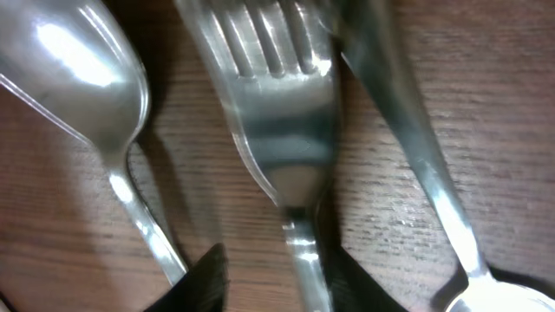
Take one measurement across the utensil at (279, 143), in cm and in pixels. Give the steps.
Real size ≈ 2.7 cm
Opposite edges: (243, 159), (337, 119)
Apparent size = √((337 - 243)² + (159 - 119)²) = 102 px
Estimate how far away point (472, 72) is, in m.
0.062
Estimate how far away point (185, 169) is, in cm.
8.7
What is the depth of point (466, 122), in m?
0.067
